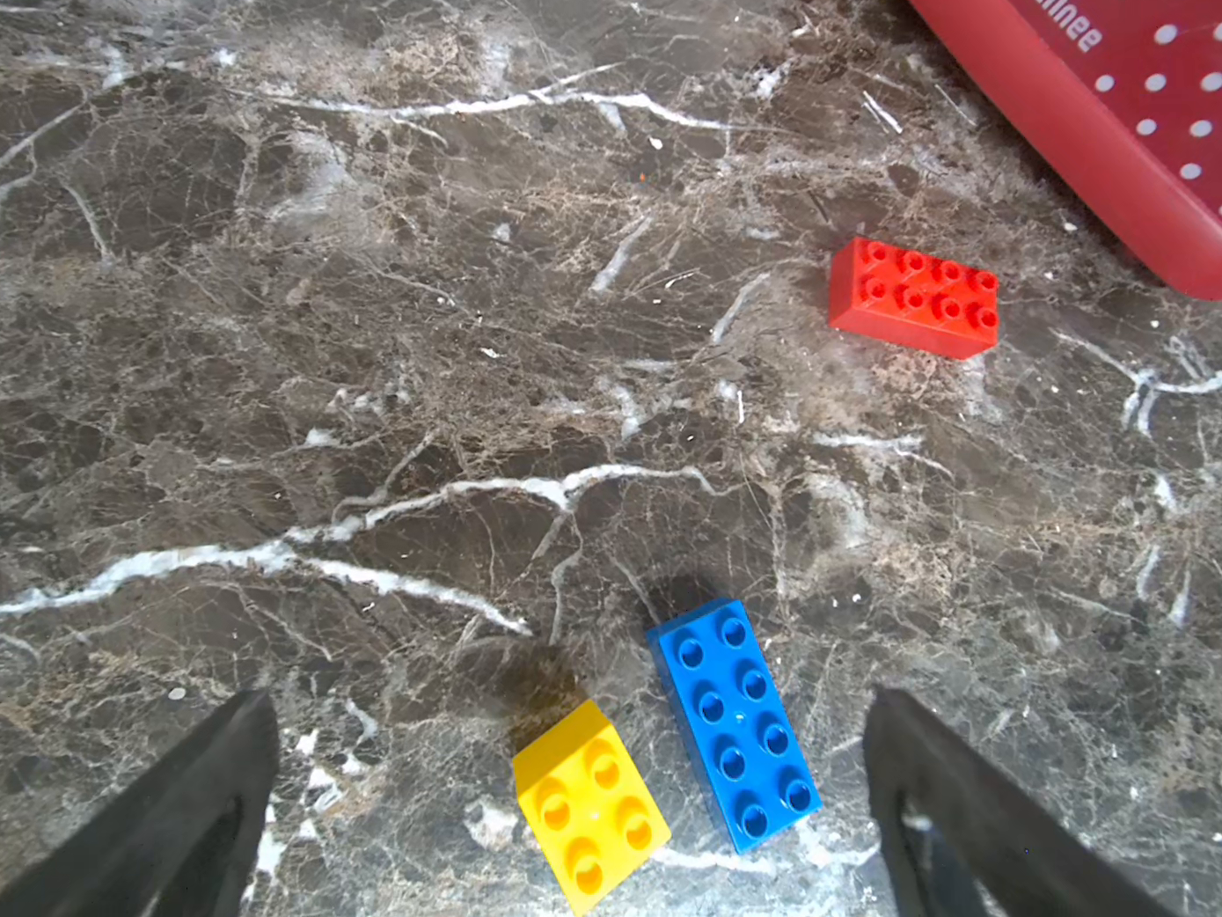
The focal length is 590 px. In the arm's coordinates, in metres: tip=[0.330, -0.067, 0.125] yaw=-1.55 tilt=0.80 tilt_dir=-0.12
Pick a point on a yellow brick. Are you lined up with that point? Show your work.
Yellow brick: at (590, 813)
Going straight down, the gripper lands at: (524, 658)
Gap right in the image ~ 0.016 m
Gap up in the image ~ -0.034 m
Image right, in the arm's axes = (cos(yaw), sin(yaw)) = (cos(-1.55), sin(-1.55)) = (0.021, -1.000)
Image up, in the arm's axes = (-sin(yaw), cos(yaw)) = (1.000, 0.021)
Move = gap right * image right + gap up * image up = 0.016 * (0.021, -1.000) + (-0.034) * (1.000, 0.021) = (-0.034, -0.017) m
New position = tip + move = (0.330, -0.067) + (-0.034, -0.017) = (0.296, -0.084) m
Length of the move = sqrt((-0.034)**2 + (-0.017)**2) = 0.038 m
Lined up (within 0.02 m)? 0.038 >= 0.02, so no
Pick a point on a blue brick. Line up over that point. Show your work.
Blue brick: at (713, 670)
Going straight down, the gripper lands at: (524, 658)
Gap right in the image ~ 0.061 m
Gap up in the image ~ -0.003 m
Image right, in the arm's axes = (cos(yaw), sin(yaw)) = (cos(-1.55), sin(-1.55)) = (0.021, -1.000)
Image up, in the arm's axes = (-sin(yaw), cos(yaw)) = (1.000, 0.021)
Move = gap right * image right + gap up * image up = 0.061 * (0.021, -1.000) + (-0.003) * (1.000, 0.021) = (-0.002, -0.061) m
New position = tip + move = (0.330, -0.067) + (-0.002, -0.061) = (0.328, -0.128) m
Length of the move = sqrt((-0.002)**2 + (-0.061)**2) = 0.061 m
Lined up already (within 0.02 m)? 0.061 >= 0.02, so no
